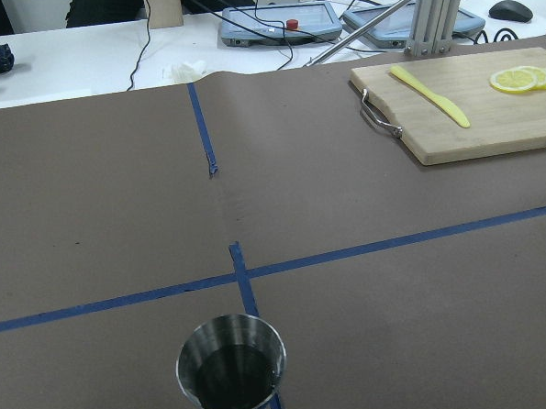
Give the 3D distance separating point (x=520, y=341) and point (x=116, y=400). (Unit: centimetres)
Roughly 29.4cm.
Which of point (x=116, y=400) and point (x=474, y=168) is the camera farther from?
Point (x=474, y=168).
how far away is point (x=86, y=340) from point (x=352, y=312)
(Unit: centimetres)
Roughly 20.8cm.
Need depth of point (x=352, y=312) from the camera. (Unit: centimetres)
Roughly 34.0cm.
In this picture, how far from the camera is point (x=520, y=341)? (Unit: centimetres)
Roughly 31.6cm.
